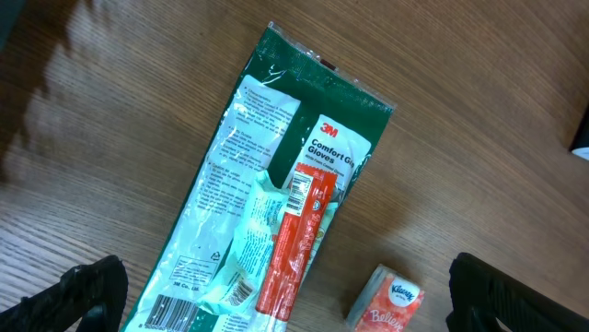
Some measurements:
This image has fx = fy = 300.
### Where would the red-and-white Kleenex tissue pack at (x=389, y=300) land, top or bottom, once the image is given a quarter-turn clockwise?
Bottom.

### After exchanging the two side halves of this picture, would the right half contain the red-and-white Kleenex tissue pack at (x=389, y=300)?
No.

